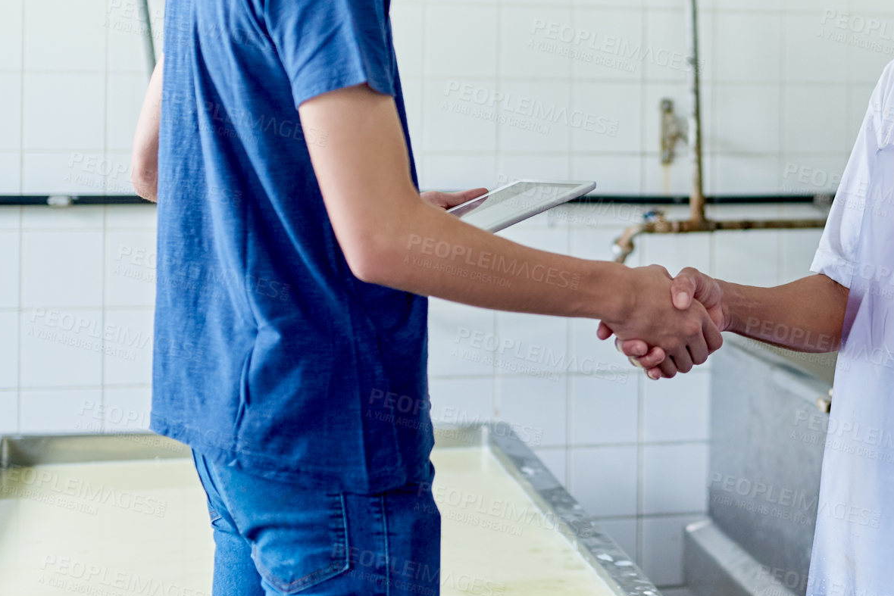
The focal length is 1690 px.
depth at the digital tablet at (517,203): 2.18 m
pixel (723,93) camera range: 3.81 m
pixel (24,82) vs pixel (219,29) nearer camera: pixel (219,29)
pixel (563,369) z-depth: 3.86 m
real distance pixel (563,369) to the digital tablet at (517,203): 1.70 m
Euclidean distance pixel (723,93) to pixel (24,82): 1.50 m
